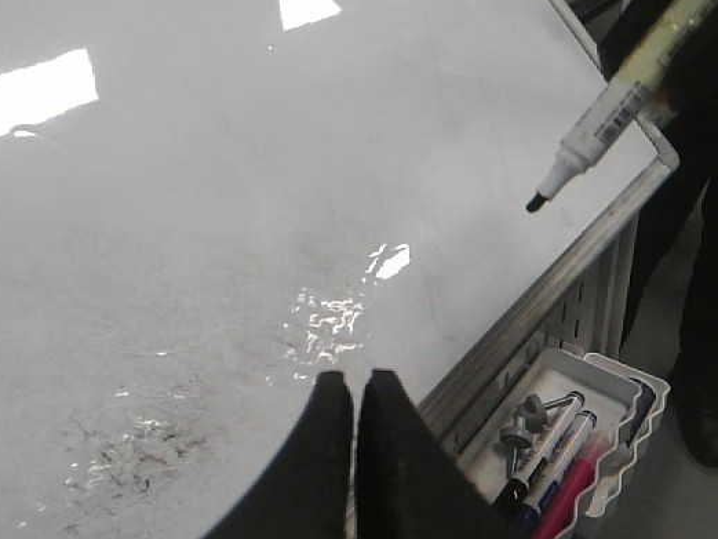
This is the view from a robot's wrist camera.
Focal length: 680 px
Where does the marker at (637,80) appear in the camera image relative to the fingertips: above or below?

above

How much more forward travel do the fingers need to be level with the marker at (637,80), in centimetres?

14.3

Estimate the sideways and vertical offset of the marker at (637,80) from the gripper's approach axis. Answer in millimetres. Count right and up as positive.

+101, +36

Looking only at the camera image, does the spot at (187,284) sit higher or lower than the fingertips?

higher

